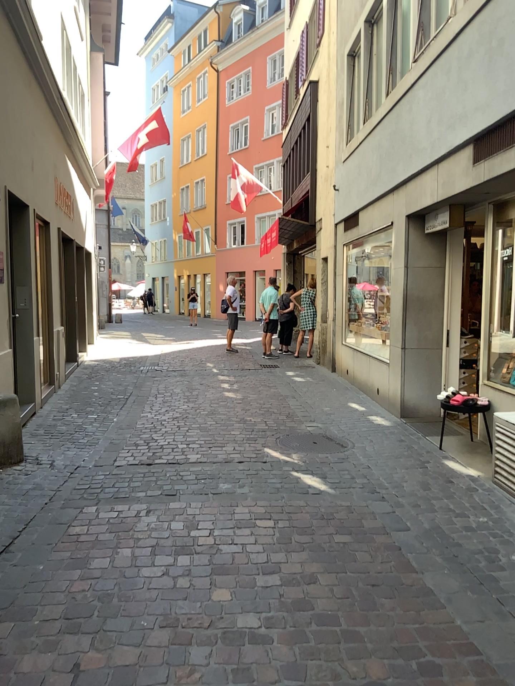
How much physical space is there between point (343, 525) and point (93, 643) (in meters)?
1.66

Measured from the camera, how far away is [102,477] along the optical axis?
13.9 feet

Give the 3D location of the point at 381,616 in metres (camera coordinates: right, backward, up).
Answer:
(0.52, -2.45, -1.18)

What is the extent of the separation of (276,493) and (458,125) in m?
3.09

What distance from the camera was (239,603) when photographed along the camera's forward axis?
2533mm

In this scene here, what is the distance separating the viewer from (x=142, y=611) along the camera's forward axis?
97.0 inches

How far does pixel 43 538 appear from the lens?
10.5 feet

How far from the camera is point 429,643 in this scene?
7.48ft

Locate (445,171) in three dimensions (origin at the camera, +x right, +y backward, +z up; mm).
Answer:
(1583, -4852, 1439)

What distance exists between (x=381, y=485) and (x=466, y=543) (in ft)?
3.43

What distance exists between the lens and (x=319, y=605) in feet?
8.28

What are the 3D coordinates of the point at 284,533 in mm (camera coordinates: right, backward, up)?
(148, -3291, -1107)

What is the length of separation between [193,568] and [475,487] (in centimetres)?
229

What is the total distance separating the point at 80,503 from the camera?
3725 millimetres

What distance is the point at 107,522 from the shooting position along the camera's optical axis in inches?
134

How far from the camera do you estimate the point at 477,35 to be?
162 inches
